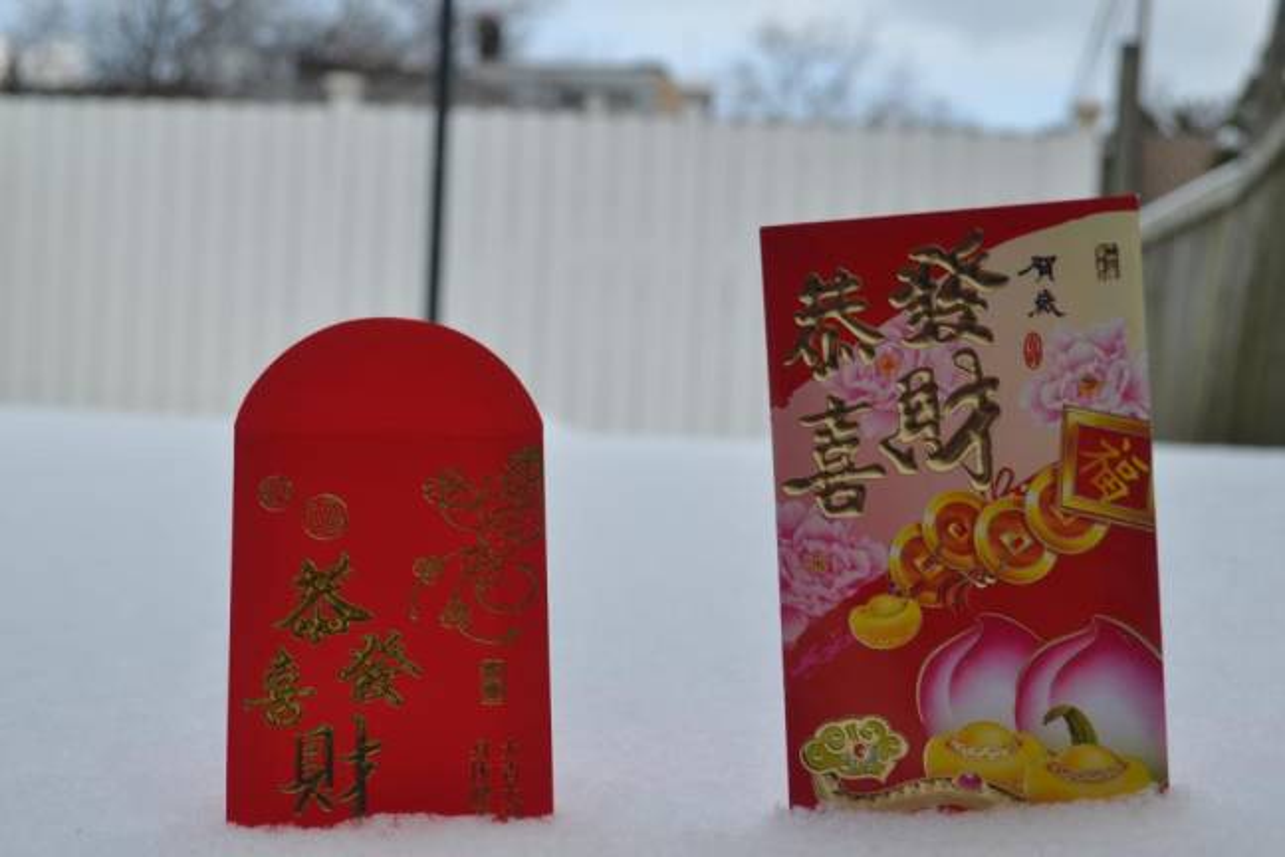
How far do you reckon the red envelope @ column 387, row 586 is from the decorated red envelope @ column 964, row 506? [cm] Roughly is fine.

Around 16cm.

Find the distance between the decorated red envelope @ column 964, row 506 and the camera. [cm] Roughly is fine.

Around 56cm.

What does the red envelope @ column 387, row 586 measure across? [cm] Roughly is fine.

Around 8cm.

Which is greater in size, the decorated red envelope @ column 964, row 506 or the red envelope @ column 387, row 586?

The decorated red envelope.

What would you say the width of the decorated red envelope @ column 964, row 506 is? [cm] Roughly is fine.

Around 10cm.

